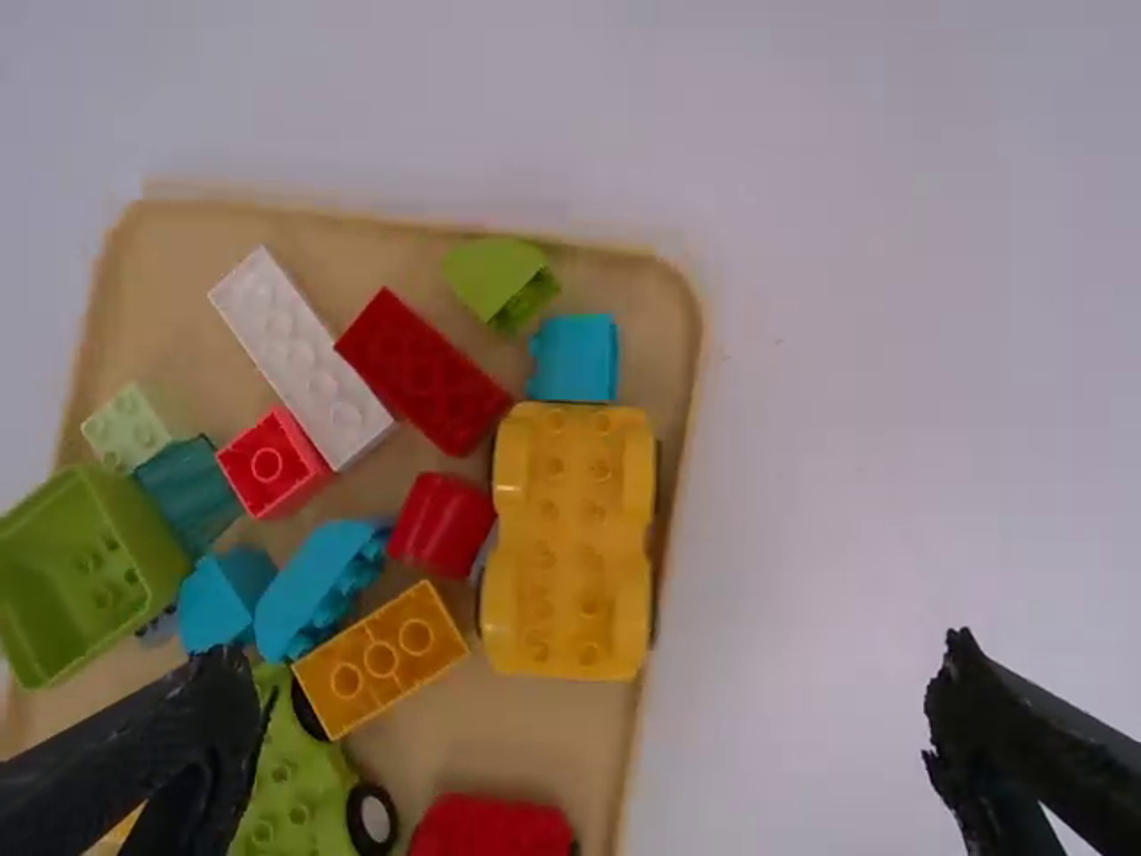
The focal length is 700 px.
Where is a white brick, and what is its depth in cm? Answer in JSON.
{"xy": [302, 357], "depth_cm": 28.9}
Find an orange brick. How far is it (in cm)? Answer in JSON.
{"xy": [382, 657], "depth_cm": 26.2}
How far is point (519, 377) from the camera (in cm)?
28.9
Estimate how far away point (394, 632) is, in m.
0.262
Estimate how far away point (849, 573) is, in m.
0.264
